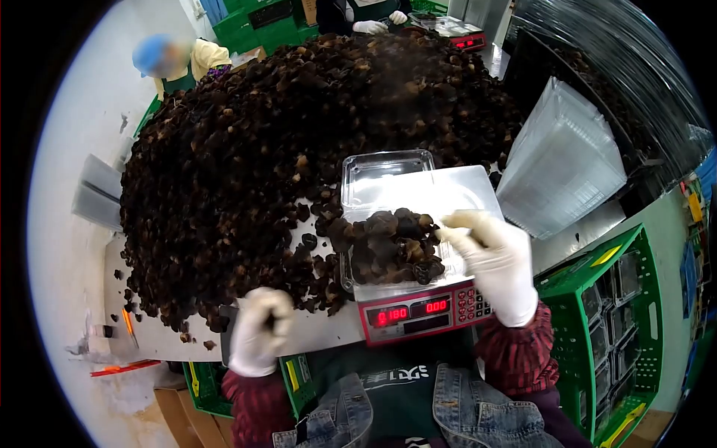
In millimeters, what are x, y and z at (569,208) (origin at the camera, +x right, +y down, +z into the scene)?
(370, -53, 327)

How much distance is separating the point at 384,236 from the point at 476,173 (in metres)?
0.247

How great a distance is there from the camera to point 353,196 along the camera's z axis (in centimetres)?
42.5

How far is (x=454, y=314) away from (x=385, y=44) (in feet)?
2.068

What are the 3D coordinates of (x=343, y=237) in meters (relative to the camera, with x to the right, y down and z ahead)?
(-0.053, 0.003, 0.342)

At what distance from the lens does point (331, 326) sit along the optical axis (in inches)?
17.77

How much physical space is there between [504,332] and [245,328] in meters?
0.310

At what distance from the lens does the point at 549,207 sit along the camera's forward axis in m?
0.369

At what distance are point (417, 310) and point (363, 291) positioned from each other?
10.8 centimetres

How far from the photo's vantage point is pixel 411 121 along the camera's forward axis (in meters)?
0.471

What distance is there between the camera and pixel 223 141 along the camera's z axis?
41.9 centimetres

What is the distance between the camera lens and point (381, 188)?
43.6 cm

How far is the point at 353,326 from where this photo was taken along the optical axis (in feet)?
1.466

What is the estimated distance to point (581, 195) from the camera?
0.282 meters

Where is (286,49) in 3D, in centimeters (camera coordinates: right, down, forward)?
(-25.9, -52.0, 44.2)

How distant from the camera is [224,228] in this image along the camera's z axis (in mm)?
497

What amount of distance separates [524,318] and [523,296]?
27 mm
